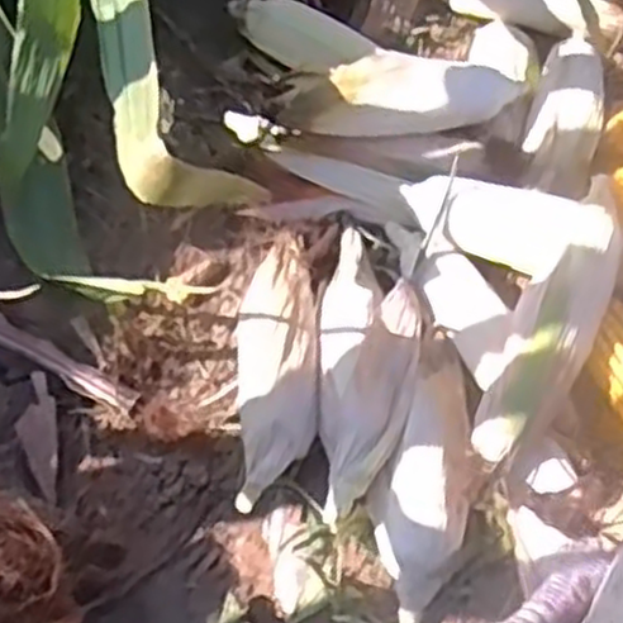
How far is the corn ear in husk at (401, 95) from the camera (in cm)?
86.7
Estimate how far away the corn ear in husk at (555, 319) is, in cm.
74.4
